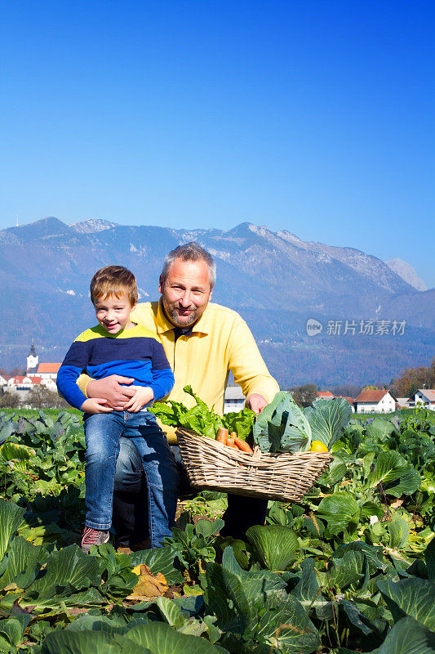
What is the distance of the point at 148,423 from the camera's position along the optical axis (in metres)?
3.41

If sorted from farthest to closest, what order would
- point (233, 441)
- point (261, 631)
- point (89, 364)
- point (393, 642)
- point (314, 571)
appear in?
point (89, 364) → point (233, 441) → point (314, 571) → point (261, 631) → point (393, 642)

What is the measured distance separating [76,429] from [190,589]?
3.32 metres

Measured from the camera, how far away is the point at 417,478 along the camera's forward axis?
392 cm

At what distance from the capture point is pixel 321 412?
3.85 m

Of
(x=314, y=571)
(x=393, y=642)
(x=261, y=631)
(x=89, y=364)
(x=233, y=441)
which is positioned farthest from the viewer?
(x=89, y=364)

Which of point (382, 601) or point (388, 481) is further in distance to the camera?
point (388, 481)

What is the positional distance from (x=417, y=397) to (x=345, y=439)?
173cm

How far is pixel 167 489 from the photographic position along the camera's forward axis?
11.0 feet

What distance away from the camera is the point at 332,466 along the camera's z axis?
4023mm

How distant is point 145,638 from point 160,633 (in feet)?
0.14

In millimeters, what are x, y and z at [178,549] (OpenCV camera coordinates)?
(-203, 1151, 3076)

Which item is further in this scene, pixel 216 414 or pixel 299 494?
pixel 216 414

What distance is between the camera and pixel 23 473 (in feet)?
16.4

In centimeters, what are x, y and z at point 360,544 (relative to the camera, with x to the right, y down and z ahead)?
(63, 97, 264)

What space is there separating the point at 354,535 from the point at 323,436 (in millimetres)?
643

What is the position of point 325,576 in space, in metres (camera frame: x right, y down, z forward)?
(0.46, 1.06, 2.52)

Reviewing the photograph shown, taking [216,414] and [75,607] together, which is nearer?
[75,607]

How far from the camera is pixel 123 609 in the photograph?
2096 mm

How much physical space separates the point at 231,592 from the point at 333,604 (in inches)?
19.0

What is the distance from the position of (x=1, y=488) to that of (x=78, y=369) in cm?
194

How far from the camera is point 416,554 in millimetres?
3434

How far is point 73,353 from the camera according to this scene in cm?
339
